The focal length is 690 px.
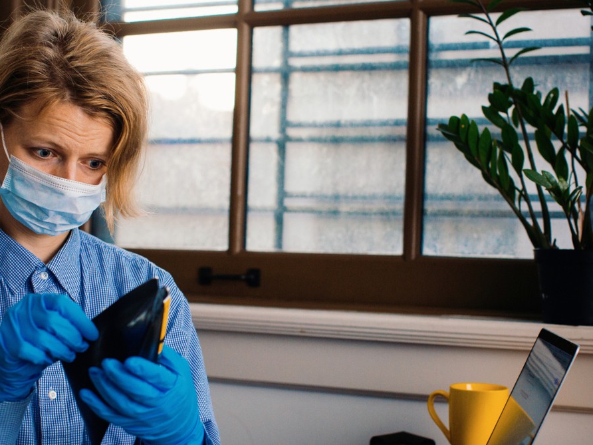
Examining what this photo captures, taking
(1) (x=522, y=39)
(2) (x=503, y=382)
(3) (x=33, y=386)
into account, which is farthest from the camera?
(1) (x=522, y=39)

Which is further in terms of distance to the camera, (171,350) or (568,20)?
(568,20)

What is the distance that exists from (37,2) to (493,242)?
1.27 m

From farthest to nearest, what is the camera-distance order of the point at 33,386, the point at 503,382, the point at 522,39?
the point at 522,39
the point at 503,382
the point at 33,386

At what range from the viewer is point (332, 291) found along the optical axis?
1.57 meters

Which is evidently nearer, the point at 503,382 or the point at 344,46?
the point at 503,382

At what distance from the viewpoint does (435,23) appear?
1.57 m

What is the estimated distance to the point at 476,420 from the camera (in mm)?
1076

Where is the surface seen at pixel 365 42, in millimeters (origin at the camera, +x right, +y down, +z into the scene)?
(163, -425, 1628)

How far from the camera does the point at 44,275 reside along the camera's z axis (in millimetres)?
999

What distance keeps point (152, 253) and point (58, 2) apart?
2.26ft

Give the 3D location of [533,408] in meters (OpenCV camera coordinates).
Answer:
(0.30, 0.24, 0.88)

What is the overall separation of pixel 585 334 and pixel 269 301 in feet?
2.25

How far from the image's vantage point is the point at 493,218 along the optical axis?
1521 millimetres

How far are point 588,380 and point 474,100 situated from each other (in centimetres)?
65

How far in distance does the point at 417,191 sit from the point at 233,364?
0.55 m

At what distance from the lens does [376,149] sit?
1602 millimetres

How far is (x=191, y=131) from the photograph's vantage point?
175 centimetres

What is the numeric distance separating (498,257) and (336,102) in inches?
20.4

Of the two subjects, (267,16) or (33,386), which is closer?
(33,386)

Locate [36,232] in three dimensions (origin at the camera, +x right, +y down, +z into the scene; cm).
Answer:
(-38, 1, 99)

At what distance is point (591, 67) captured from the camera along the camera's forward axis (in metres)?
1.48

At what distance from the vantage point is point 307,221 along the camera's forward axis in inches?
64.8
